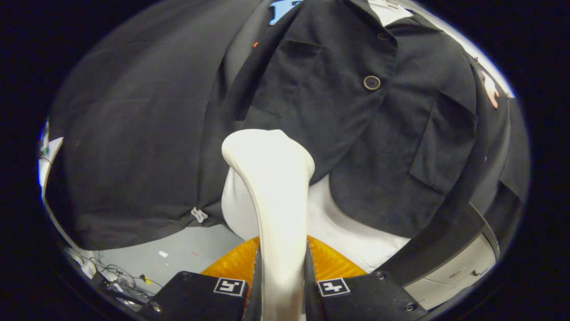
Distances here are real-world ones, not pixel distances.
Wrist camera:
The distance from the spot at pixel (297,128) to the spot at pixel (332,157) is 6.5 centimetres.
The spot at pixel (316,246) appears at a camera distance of 11.3 centimetres.
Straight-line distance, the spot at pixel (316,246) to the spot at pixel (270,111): 21.0 centimetres.
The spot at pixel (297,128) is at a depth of 22.4 centimetres.
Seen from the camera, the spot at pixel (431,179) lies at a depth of 16.8 centimetres.
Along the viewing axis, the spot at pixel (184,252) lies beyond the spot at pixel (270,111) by 29.2 centimetres.
